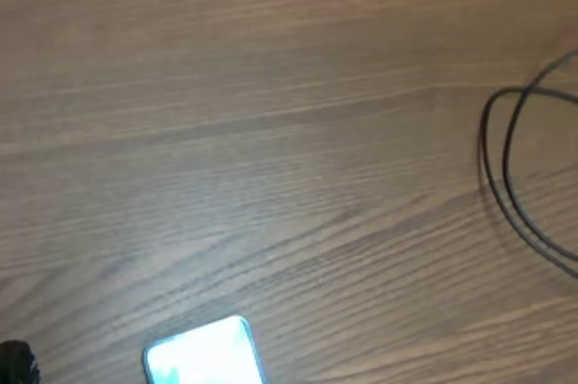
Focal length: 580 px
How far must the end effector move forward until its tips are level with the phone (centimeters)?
23.7 cm
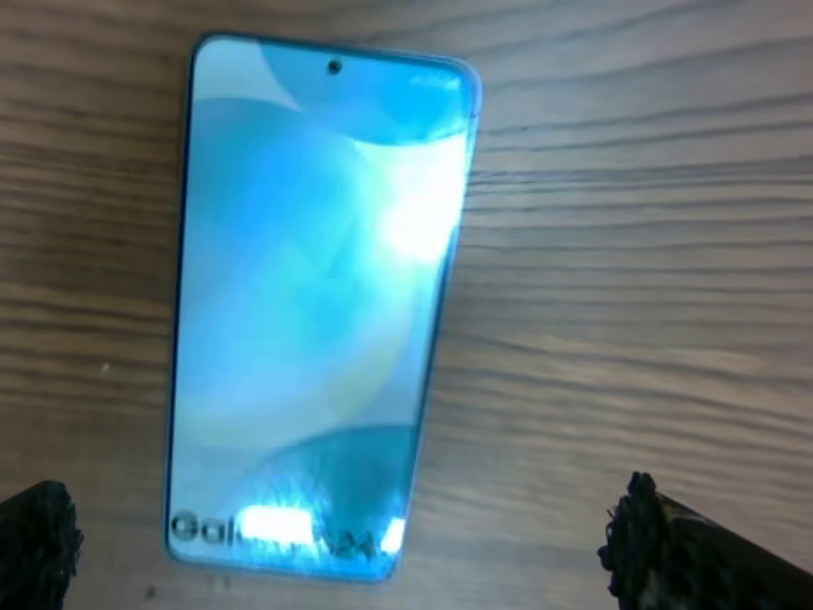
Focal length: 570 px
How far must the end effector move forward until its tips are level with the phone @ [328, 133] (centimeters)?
8.1 cm
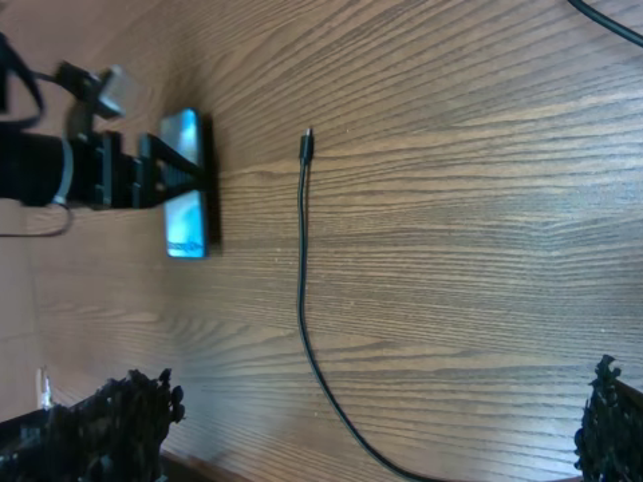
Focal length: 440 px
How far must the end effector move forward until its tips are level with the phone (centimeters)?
38.7 cm
